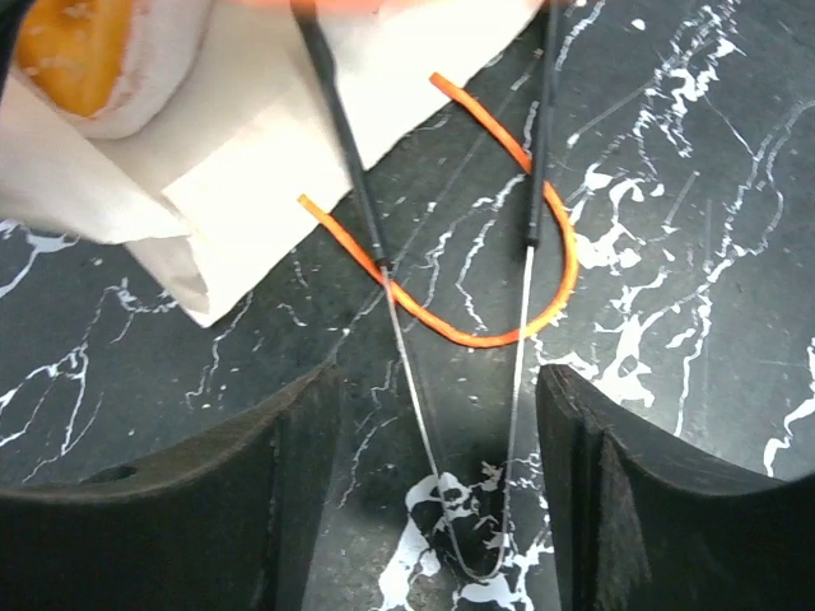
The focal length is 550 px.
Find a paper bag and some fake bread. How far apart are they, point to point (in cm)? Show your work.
Paper bag: pixel (181, 191), depth: about 22.2 cm
Fake bread: pixel (106, 51), depth: about 19.6 cm
Difference across the image: about 4.7 cm
Depth difference = 22.2 - 19.6 = 2.6 cm
Distance = sqrt(difference across the image^2 + depth difference^2) = sqrt(4.7^2 + 2.6^2) = 5.4 cm
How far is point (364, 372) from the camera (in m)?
0.206
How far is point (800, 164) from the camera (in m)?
0.217
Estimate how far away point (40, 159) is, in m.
0.159
